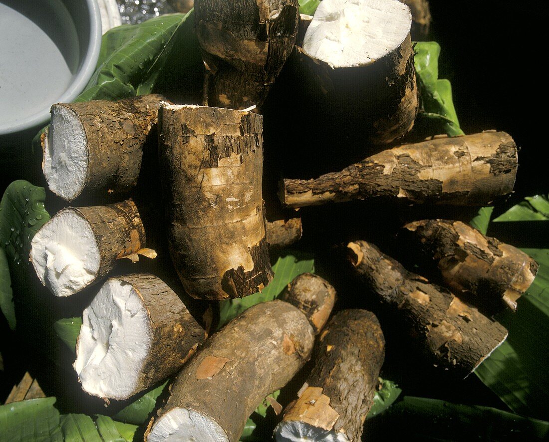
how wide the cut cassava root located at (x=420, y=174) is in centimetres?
4.8 cm
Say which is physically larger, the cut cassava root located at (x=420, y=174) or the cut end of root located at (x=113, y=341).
the cut cassava root
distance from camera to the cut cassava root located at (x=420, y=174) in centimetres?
38.8 cm
